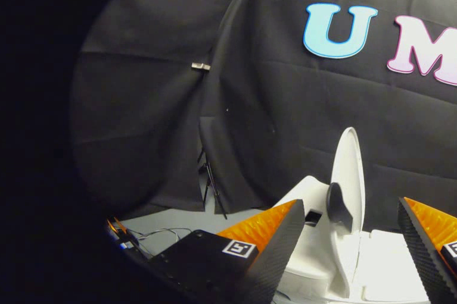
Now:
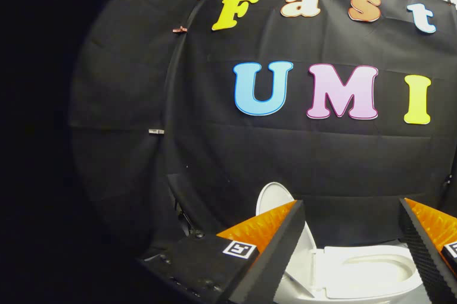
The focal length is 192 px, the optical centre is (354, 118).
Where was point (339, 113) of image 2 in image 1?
[424, 71]
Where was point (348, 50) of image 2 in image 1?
[437, 11]
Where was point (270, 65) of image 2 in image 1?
[351, 9]
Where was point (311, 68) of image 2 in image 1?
[398, 18]
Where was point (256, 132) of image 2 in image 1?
[323, 76]
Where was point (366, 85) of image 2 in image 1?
[456, 49]
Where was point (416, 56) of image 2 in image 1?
out of view
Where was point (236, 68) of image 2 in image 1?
[310, 7]
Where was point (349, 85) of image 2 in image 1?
[438, 44]
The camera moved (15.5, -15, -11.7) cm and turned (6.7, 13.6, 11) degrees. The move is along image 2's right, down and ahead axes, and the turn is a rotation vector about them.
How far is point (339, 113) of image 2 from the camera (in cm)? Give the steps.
Same point in image 1: (424, 71)
Lens distortion: too large to triangulate
Estimated depth ≈ 99.6 cm
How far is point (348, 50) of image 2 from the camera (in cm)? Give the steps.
Same point in image 1: (437, 11)
Lens distortion: too large to triangulate
Estimated depth ≈ 100.4 cm
